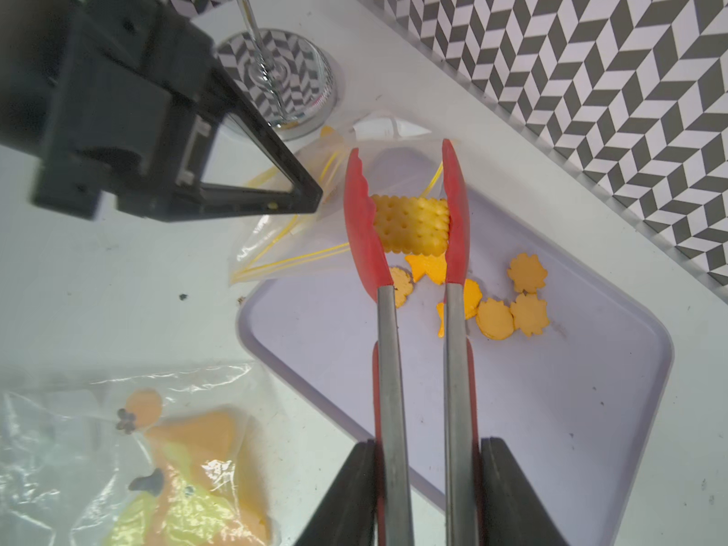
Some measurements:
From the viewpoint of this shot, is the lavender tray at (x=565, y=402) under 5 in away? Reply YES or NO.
NO.
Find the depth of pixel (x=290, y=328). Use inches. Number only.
11.8
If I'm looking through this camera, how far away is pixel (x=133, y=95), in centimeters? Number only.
11.9
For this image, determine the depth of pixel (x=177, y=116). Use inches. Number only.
5.5
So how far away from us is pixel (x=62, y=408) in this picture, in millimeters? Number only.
277
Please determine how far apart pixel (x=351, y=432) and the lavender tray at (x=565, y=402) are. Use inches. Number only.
8.3
